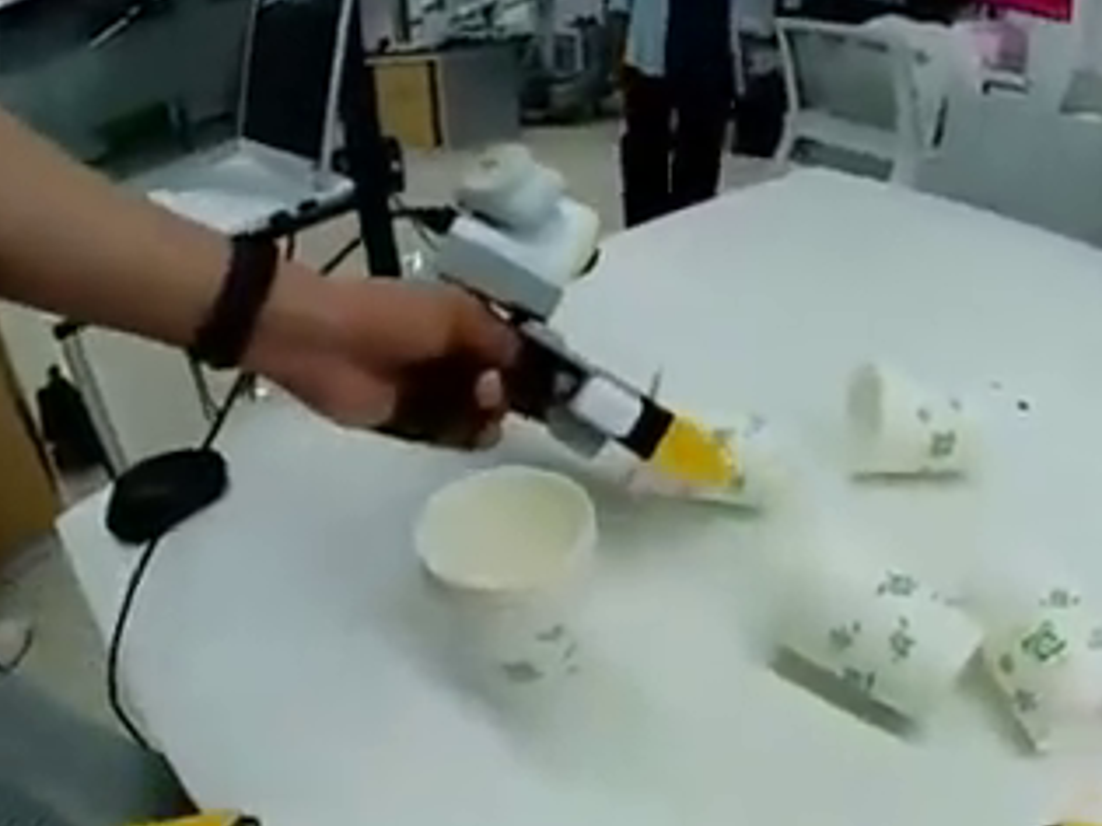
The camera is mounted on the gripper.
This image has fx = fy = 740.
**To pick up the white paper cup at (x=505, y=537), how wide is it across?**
5.8 centimeters

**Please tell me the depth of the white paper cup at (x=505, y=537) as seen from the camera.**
29.2 centimeters

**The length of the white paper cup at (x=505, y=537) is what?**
9.9 centimeters

